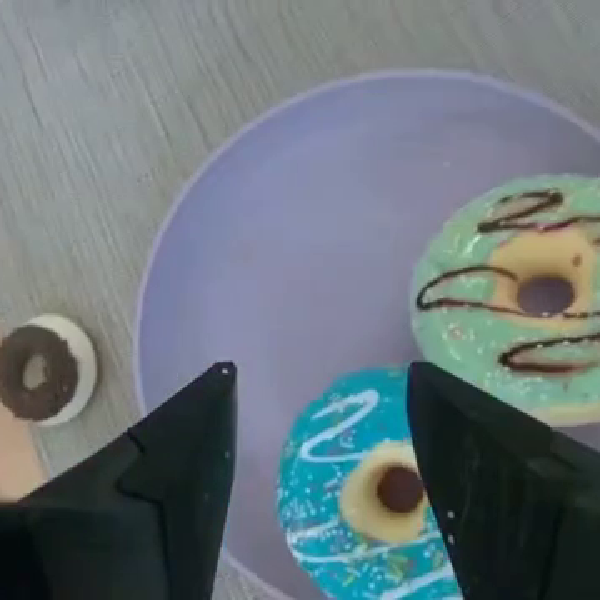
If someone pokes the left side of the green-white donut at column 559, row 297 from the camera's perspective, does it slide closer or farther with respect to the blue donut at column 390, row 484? farther
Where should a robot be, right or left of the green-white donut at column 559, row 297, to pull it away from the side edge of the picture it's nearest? left
